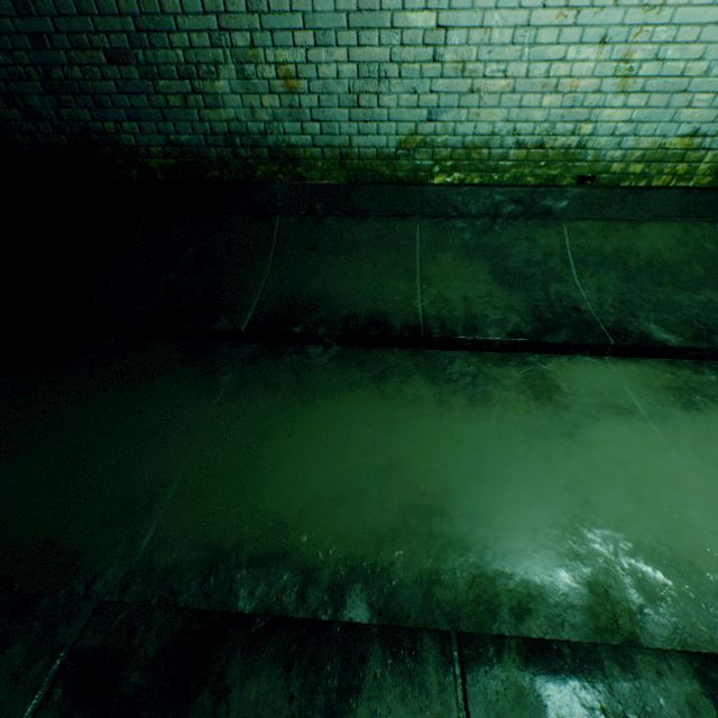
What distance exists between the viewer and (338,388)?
7.38 feet

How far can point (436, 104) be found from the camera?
9.23 feet

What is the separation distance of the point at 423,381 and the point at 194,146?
2.85 metres

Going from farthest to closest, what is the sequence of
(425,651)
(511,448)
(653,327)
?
(653,327)
(511,448)
(425,651)

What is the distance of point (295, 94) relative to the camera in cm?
284

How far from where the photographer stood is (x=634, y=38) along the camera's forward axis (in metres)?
2.49

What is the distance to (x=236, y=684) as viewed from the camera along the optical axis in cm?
109

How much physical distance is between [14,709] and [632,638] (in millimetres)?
2000

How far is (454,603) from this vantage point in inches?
53.9

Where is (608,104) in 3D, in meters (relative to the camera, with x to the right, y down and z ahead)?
(1.90, -1.94, 2.74)

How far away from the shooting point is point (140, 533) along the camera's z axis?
158 centimetres

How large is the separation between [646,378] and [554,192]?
5.69ft

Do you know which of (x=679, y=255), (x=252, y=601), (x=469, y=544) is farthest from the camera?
(x=679, y=255)

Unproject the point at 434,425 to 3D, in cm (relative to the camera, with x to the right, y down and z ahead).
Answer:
(43, 38, 202)

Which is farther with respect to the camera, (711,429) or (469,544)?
(711,429)

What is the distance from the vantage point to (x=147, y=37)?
2.67 m

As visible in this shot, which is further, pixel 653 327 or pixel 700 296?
pixel 700 296

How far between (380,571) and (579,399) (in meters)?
1.55

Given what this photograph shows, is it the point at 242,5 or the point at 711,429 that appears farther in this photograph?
the point at 242,5

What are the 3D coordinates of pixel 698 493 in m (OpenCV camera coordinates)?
(1.61, 0.64, 1.70)

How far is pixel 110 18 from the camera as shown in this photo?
8.59 ft

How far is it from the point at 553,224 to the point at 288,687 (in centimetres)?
351

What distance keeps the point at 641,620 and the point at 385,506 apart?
1.02 m
